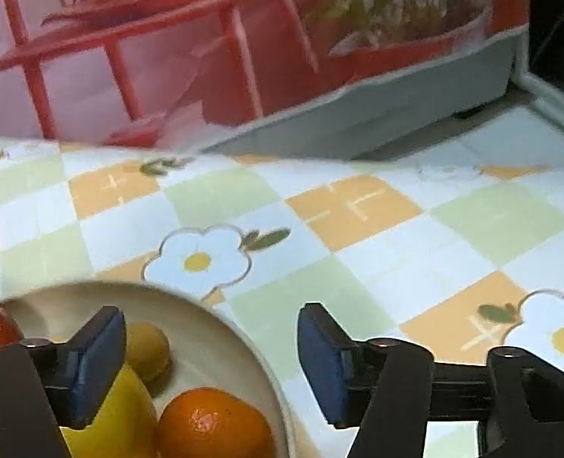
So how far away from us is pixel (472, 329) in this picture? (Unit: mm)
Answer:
227 millimetres.
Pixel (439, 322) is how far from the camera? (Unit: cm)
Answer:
23.3 centimetres.
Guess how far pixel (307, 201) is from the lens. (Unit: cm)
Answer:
Roughly 31.4 centimetres.
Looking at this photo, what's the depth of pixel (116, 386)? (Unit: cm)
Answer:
The camera is 17.3 centimetres from pixel (116, 386).
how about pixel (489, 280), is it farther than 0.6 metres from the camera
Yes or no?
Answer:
No.
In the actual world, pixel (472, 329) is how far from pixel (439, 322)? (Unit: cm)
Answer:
Best guess: 1.5 centimetres.
